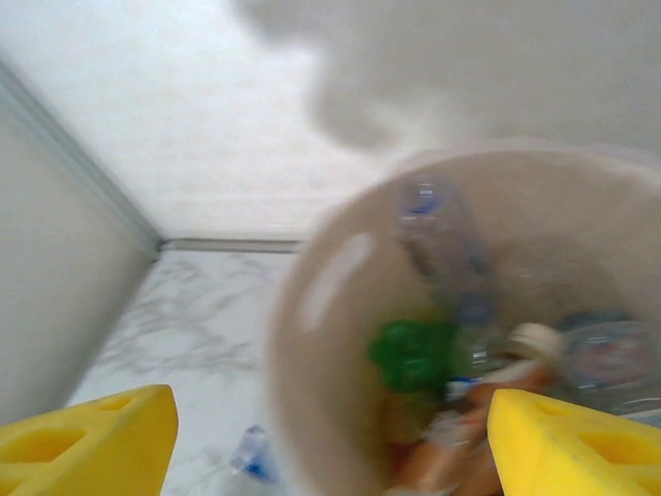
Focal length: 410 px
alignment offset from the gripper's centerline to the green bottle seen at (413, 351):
right: 7 centimeters and down: 14 centimeters
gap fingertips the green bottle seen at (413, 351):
25 centimeters
